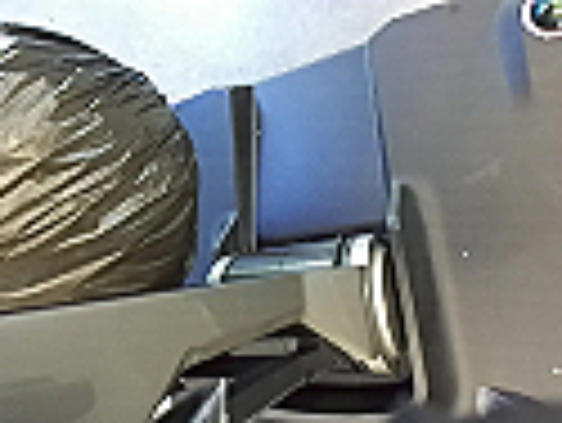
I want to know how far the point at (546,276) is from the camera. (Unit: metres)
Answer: 0.355 m.
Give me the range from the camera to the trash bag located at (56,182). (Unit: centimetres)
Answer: 24.2 cm.
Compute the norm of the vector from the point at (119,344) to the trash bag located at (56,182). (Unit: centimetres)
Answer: 12.1 cm.
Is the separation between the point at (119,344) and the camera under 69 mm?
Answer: Nope.
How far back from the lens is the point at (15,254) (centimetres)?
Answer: 23.4 cm.
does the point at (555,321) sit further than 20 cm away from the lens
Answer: Yep.
